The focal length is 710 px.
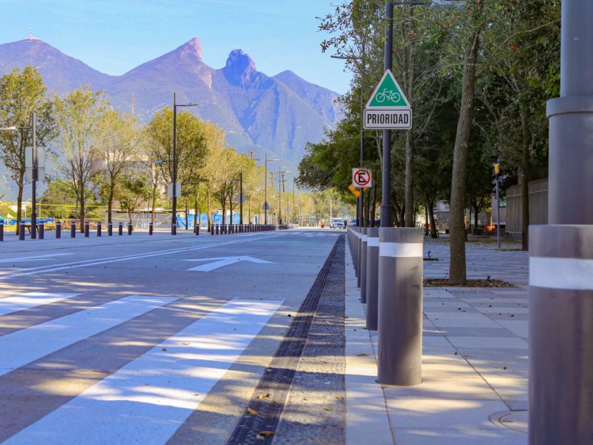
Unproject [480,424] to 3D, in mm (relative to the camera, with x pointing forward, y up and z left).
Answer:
(3939, -1123, -1022)

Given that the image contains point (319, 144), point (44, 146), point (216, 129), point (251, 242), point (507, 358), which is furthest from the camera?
point (216, 129)

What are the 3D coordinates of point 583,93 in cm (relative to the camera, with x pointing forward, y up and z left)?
(271, 49, -110)

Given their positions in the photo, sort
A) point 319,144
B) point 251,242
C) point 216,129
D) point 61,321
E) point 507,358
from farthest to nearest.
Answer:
1. point 216,129
2. point 319,144
3. point 251,242
4. point 61,321
5. point 507,358

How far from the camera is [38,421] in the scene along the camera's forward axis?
386 cm

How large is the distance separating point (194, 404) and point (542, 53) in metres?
11.0

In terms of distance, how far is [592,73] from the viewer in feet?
8.95

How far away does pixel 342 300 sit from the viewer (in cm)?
1040

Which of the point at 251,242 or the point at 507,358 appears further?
the point at 251,242

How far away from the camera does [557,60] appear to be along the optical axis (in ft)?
40.2

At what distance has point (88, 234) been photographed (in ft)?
127

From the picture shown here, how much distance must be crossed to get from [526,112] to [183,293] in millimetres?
16264

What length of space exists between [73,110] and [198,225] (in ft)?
40.1

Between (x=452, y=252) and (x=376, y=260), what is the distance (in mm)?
5018

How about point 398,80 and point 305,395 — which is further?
point 398,80

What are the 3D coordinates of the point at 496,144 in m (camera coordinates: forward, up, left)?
(27.80, 3.04, -7.85)

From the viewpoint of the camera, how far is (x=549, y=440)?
2.37m

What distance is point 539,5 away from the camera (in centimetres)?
1249

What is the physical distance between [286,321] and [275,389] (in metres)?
3.17

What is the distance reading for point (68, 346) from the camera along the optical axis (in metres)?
5.96

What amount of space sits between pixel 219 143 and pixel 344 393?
230ft

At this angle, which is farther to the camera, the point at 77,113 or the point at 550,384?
the point at 77,113

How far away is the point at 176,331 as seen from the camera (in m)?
6.95
